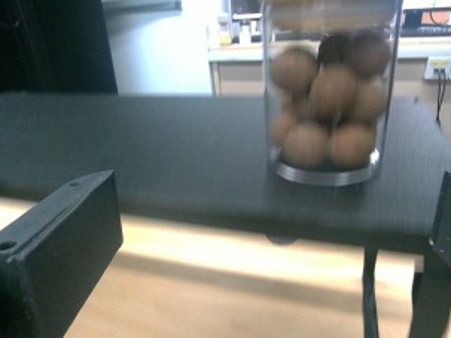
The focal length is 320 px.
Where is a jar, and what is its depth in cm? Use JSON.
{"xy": [331, 20], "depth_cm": 13.9}
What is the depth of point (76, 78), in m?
1.469
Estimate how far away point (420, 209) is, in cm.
14.6
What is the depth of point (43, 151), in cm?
23.3
